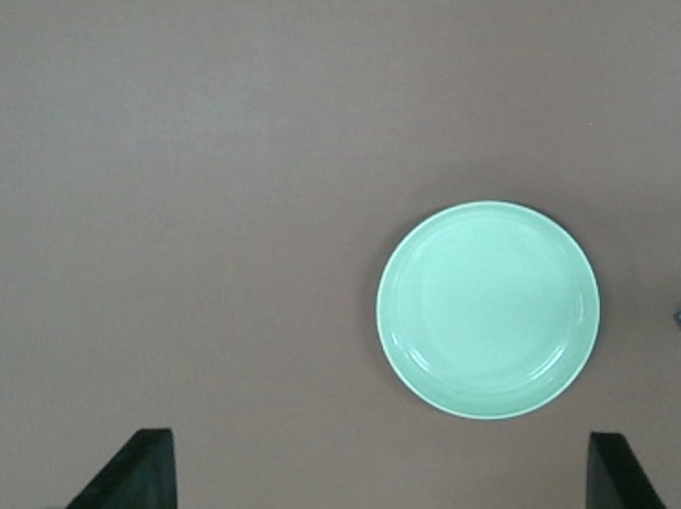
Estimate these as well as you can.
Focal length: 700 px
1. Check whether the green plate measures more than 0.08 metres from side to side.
yes
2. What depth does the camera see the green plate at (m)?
Roughly 0.649 metres from the viewpoint.
